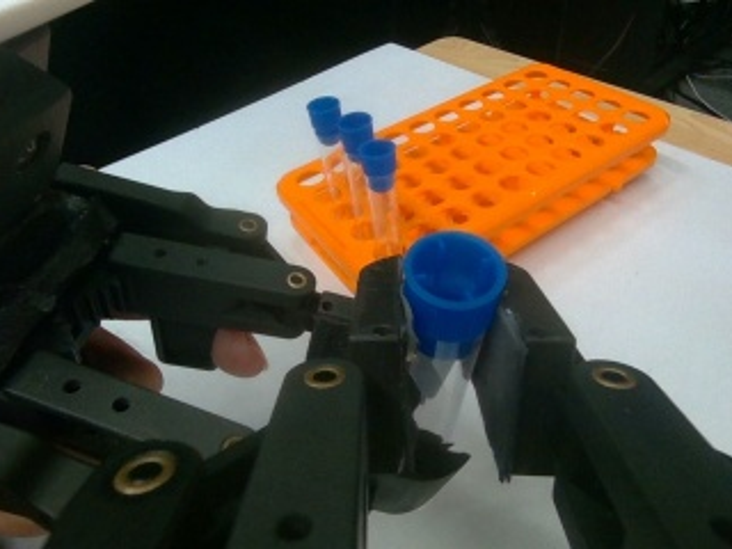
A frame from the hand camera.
Is the surface at (691, 273) more in the foreground than the surface at (621, 195)?
yes

Is the surface at (145, 202) more in the foreground than the surface at (657, 250)?
yes

Is the surface at (312, 312) more in the foreground than the surface at (216, 360)?
yes

Between the surface at (465, 197) and the surface at (621, 195), what's the distance, in cm? A rough figure will do.
13 centimetres

Tell me the distance from the viewpoint to the surface at (465, 197). Give it in cm. A rough figure will do.
28 centimetres

